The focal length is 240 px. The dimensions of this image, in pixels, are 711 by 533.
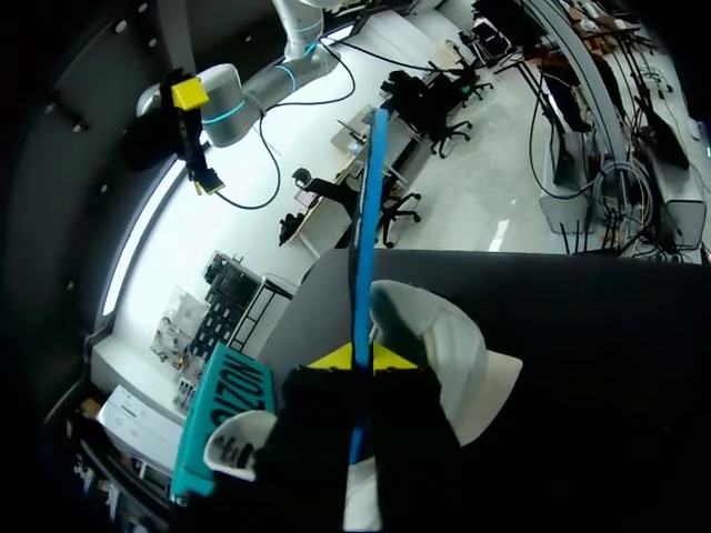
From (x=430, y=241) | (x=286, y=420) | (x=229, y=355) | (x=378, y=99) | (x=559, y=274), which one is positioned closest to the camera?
(x=286, y=420)

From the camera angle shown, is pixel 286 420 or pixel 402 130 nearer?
pixel 286 420

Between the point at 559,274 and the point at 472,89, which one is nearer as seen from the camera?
the point at 559,274

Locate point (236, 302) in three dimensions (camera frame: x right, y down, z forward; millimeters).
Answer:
(-1472, 490, 2502)

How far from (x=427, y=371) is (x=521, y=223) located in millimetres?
1330

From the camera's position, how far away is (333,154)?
3.158 metres

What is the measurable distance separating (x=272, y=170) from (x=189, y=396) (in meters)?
3.771

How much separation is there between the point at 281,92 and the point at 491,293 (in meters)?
0.577

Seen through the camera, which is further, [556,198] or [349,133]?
[349,133]

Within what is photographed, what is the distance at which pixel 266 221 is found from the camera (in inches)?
116.01

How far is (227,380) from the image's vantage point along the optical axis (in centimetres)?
37.7

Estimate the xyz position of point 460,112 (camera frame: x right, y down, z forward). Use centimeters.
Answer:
(161.7, -237.7, 292.7)

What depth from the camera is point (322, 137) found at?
306.8cm

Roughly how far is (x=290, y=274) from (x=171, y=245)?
1.843m

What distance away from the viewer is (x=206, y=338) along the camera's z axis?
2372 millimetres

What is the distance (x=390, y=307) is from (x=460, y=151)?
8.565ft

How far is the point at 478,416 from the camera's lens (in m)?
0.122

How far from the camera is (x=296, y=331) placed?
0.559m

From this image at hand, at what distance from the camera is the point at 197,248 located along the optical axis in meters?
2.643

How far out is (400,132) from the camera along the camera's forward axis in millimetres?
3459

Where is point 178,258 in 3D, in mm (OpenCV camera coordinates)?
(-2520, -49, 2554)

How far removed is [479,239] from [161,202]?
12.170 feet

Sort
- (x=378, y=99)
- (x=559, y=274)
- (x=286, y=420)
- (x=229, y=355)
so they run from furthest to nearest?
(x=378, y=99), (x=229, y=355), (x=559, y=274), (x=286, y=420)
